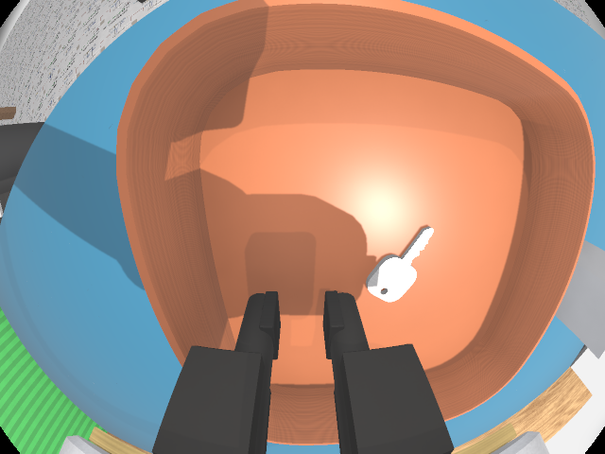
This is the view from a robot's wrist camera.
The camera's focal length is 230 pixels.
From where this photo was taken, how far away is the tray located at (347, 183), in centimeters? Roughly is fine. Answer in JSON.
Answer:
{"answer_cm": 9}
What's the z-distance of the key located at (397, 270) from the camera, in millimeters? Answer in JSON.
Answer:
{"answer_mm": 102}
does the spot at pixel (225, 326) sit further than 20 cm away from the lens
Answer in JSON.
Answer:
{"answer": false}
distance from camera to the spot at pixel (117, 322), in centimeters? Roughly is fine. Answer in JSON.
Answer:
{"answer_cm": 13}
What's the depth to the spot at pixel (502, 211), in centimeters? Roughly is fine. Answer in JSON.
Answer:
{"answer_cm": 9}
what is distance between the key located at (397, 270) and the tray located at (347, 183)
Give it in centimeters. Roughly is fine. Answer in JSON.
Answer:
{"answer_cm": 5}
